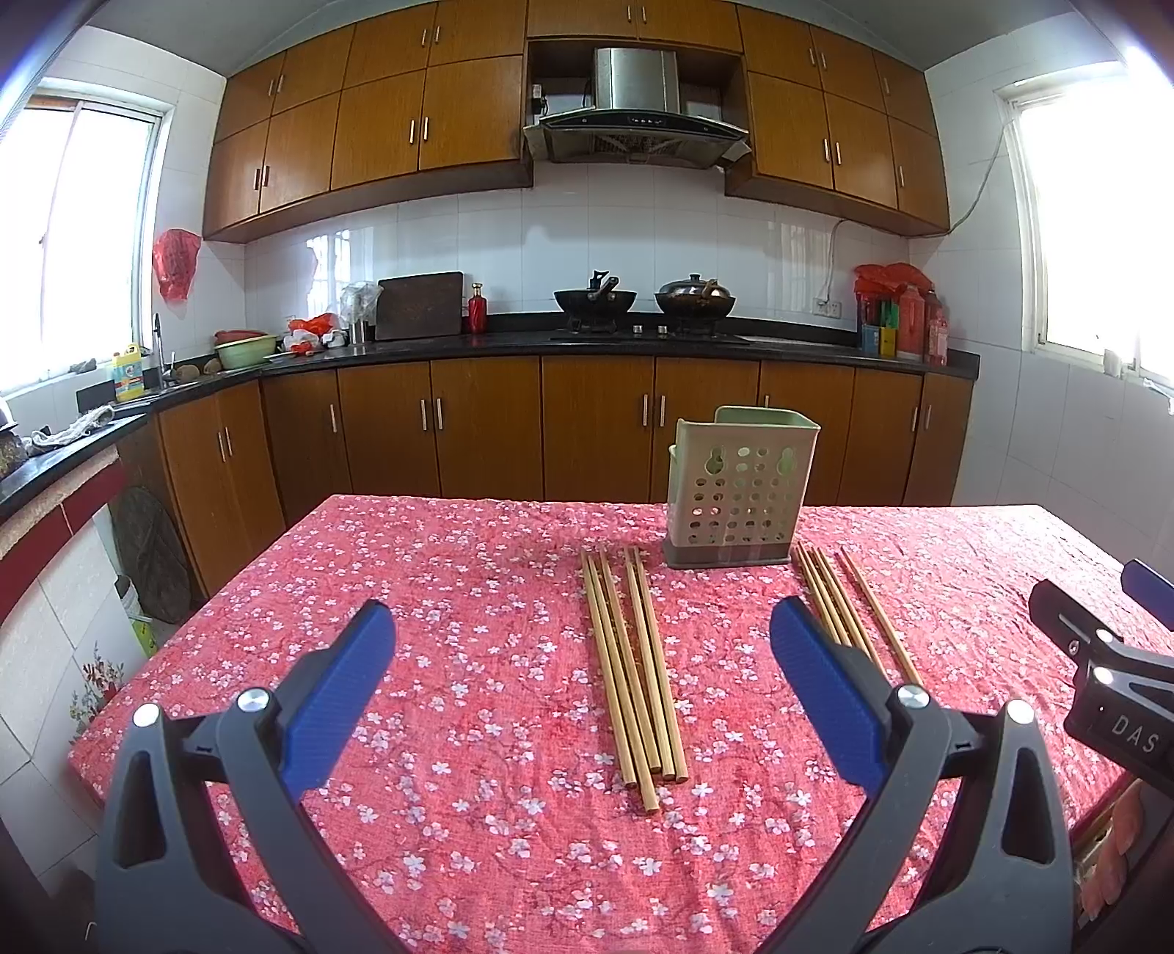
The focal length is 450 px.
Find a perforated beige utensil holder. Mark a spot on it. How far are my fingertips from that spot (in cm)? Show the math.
Where the fingertips would meet: pixel (584, 597), depth: about 13.1 cm
Perforated beige utensil holder: pixel (739, 472), depth: about 38.5 cm
Forward = object depth - fingertip depth = 38.5 - 13.1 = 25.4 cm
Right of the fingertips: about 13.7 cm
Down from the fingertips: about -4.1 cm
Straight-line distance = sqrt(forward^2 + right^2 + down^2) = sqrt(25.4^2 + 13.7^2 + (-4.1)^2) = 29.1 cm
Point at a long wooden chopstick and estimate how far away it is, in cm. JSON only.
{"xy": [650, 800], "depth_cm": 19.0}
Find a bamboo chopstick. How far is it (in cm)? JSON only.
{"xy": [642, 577], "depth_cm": 39.9}
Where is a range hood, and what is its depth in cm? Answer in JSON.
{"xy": [637, 120], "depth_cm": 126.4}
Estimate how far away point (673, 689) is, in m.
0.277
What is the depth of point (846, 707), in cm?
6.9
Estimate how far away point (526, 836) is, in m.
0.172
